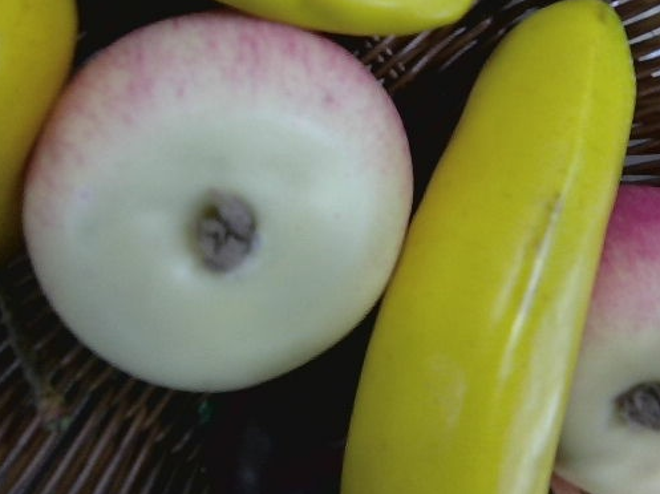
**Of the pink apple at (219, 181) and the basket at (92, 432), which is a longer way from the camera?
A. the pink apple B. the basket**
B.

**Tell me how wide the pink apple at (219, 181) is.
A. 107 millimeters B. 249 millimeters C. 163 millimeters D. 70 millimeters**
D.

